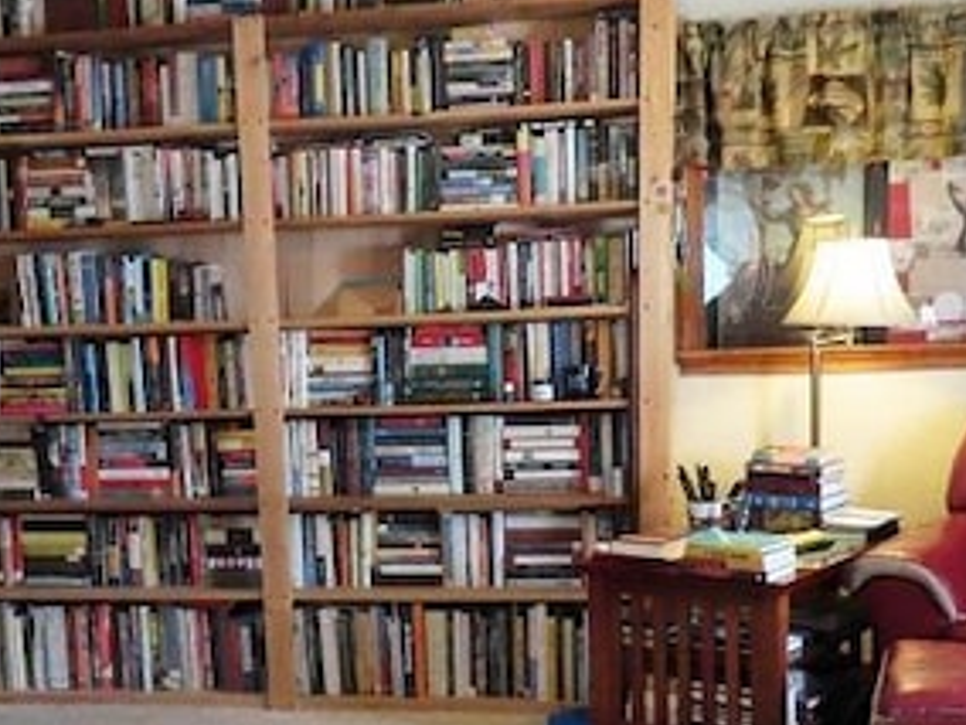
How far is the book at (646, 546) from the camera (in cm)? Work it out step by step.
Edge pixels: (596, 544), (686, 550)
Physical span ≈ 22.2 cm
Apparent span = √((686 − 596)² + (550 − 544)²) = 90 px
Focal length ≈ 1440 px
Depth = focal length × physical span / apparent span = 1440 × 22.2 / 90 = 355.2 cm
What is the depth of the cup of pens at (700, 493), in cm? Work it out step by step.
Edge pixels: (692, 465), (708, 528)
Physical span ≈ 18.2 cm
Apparent span = √((708 − 692)² + (528 − 465)²) = 65 px
Depth = focal length × physical span / apparent span = 1440 × 18.2 / 65 = 403.2 cm
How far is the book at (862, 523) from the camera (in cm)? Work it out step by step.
Edge pixels: (824, 518), (901, 528)
Physical span ≈ 20.5 cm
Apparent span = √((901 − 824)² + (528 − 518)²) = 78 px
Depth = focal length × physical span / apparent span = 1440 × 20.5 / 78 = 378.5 cm
